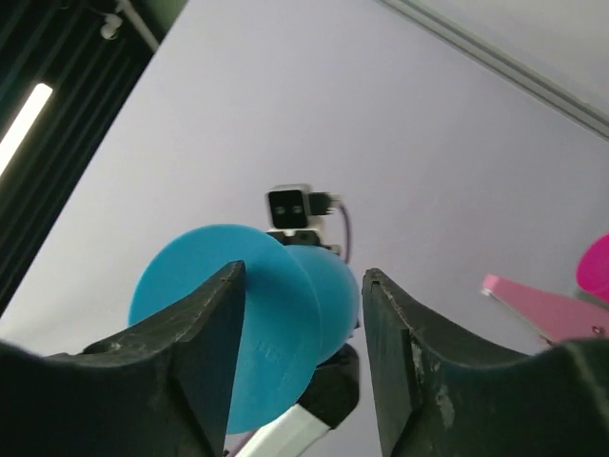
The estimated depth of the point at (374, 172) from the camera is 81.6cm.
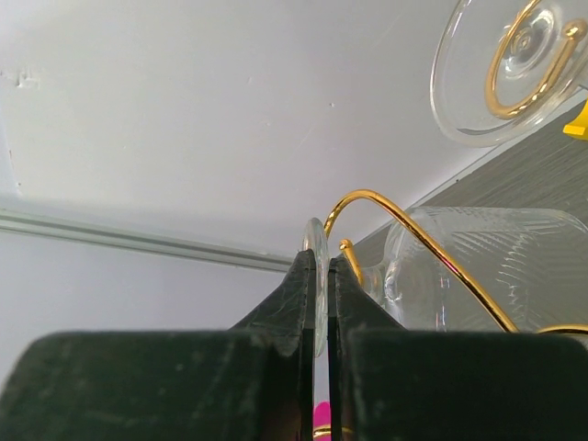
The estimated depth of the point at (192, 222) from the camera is 75.4cm.
